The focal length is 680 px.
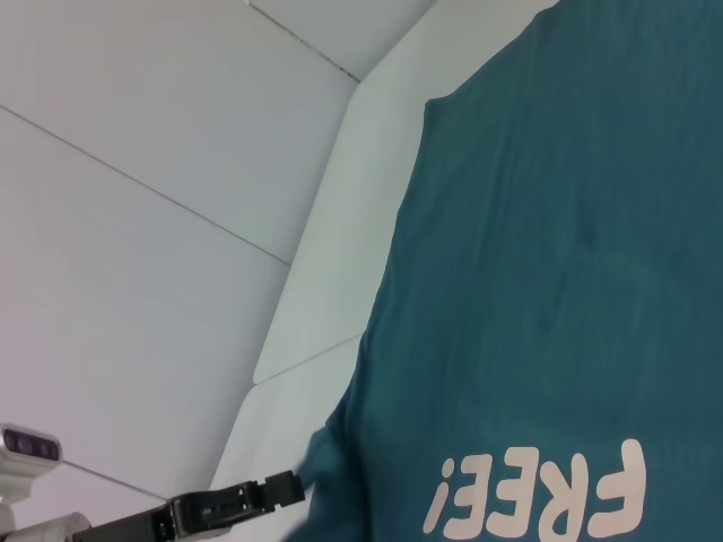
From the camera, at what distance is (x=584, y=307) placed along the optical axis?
1.399 feet

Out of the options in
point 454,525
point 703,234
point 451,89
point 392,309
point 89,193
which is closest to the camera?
point 703,234

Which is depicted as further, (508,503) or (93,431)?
(93,431)

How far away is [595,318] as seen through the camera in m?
0.413

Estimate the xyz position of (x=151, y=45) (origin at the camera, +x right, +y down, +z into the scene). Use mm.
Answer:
(-323, -342, 1032)

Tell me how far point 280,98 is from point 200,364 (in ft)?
1.510

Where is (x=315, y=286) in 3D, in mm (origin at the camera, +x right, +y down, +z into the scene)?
(-70, 16, 906)

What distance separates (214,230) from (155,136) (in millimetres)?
160

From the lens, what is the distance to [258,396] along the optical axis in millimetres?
893

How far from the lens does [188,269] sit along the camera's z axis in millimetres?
977

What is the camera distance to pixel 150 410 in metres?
0.900

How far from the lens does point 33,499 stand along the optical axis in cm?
80.6

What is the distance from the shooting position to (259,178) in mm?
1075

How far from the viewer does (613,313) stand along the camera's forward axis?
1.320ft

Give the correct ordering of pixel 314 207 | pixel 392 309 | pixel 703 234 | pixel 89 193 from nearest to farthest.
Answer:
pixel 703 234
pixel 392 309
pixel 89 193
pixel 314 207

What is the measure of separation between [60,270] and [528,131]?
621mm

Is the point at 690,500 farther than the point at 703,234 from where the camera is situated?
No

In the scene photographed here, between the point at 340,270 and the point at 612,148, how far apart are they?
17.07 inches

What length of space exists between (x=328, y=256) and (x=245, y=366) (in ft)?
0.683

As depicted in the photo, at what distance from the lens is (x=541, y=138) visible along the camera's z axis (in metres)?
0.573

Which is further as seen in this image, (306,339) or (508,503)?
(306,339)

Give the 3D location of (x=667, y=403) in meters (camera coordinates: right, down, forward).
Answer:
(0.147, 0.064, 0.340)

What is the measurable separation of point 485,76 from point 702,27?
0.293 meters
